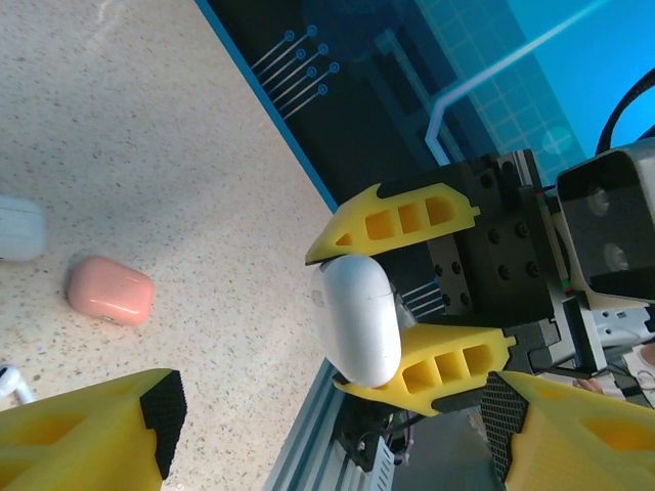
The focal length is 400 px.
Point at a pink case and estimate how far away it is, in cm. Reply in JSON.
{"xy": [107, 291], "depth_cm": 28.5}
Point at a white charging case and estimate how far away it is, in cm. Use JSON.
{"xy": [22, 215], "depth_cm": 25.9}
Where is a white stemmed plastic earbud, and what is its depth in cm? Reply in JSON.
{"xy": [7, 372], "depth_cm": 22.4}
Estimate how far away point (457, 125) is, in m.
0.682
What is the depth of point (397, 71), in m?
0.679
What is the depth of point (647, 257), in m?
0.107
